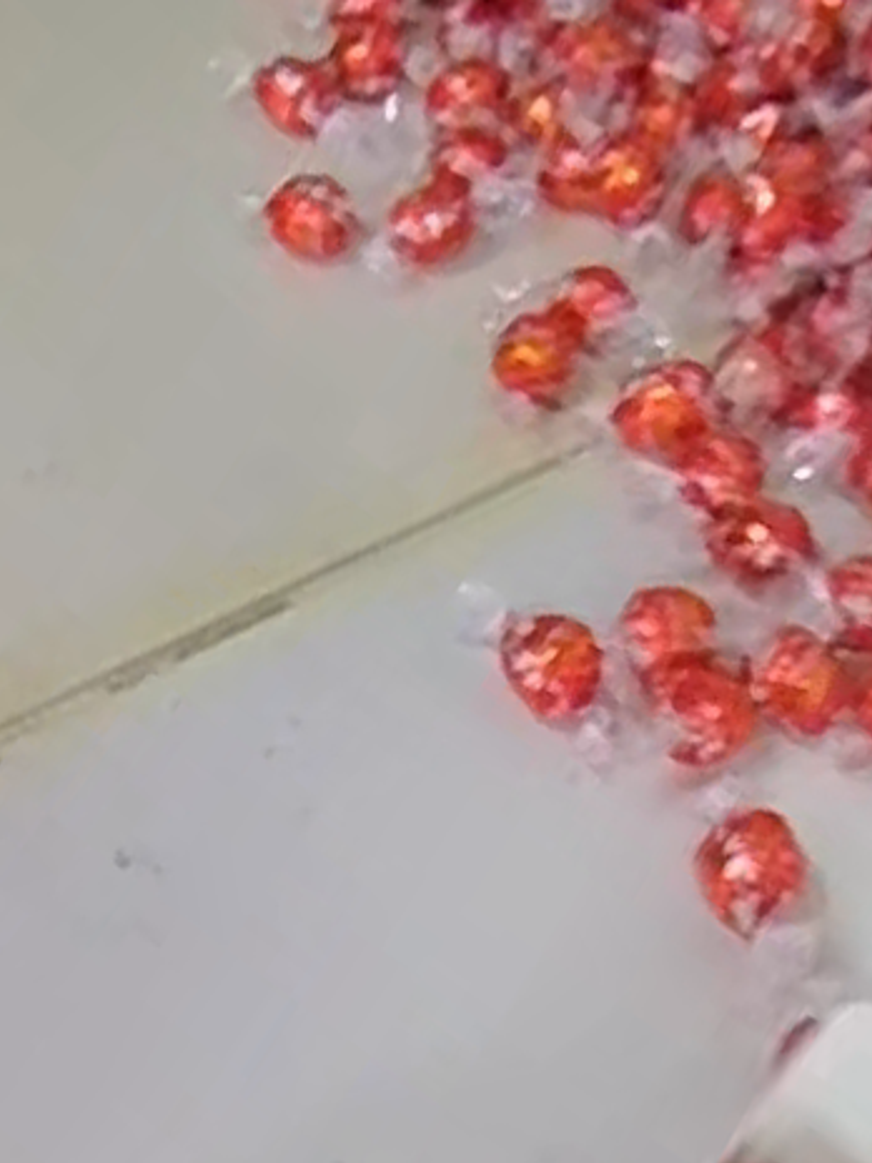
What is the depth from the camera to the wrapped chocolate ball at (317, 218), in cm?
61.1
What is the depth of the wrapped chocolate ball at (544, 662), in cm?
49.0
